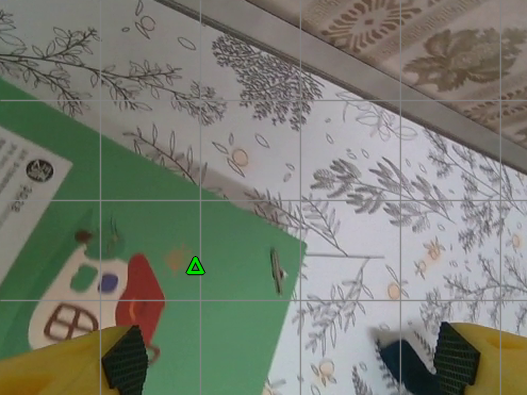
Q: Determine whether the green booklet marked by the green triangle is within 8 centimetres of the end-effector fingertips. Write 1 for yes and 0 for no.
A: 1
